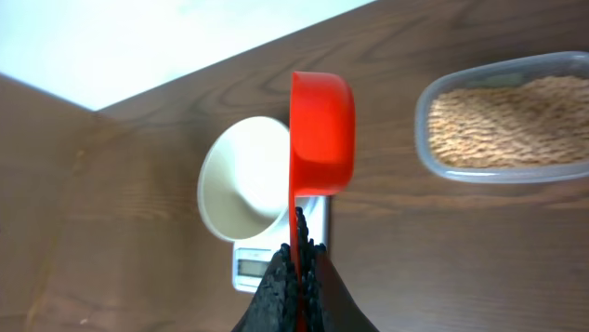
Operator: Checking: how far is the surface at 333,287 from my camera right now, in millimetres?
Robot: 68 millimetres
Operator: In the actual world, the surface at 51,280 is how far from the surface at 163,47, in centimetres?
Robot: 69.2 centimetres
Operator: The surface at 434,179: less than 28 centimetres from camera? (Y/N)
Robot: N
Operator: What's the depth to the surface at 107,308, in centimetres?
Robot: 63.9 centimetres
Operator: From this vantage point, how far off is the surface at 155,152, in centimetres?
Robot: 71.0 centimetres
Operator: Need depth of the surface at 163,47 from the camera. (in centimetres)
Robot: 64.2 centimetres
